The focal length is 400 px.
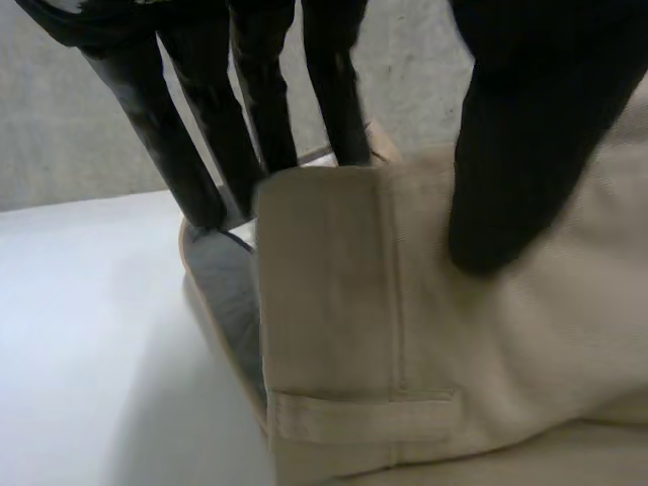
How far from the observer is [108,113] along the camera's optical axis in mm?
587

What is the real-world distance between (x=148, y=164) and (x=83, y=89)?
0.132 m

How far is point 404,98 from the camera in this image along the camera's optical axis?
2.202 ft

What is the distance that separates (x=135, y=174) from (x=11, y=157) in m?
0.170

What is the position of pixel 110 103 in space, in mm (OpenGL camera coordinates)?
(-317, 211, -583)

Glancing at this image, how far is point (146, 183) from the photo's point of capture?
2.073 feet

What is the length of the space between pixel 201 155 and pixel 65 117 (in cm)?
19.8

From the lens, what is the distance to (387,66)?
646 millimetres

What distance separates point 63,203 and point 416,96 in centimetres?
59.7

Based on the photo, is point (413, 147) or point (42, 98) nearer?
point (42, 98)

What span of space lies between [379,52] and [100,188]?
493 millimetres

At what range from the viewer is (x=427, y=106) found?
0.685 metres

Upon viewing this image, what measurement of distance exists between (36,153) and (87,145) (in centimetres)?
7.2

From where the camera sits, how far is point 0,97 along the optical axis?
1.812ft

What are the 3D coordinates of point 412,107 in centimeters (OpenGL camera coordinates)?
(15.0, 23.8, -68.0)

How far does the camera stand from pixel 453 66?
66.8 cm

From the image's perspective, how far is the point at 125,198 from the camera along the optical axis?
1.969 feet

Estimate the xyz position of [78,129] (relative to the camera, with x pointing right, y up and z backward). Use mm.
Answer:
(-367, 175, -586)

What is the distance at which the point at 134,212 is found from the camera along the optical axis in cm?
53.2
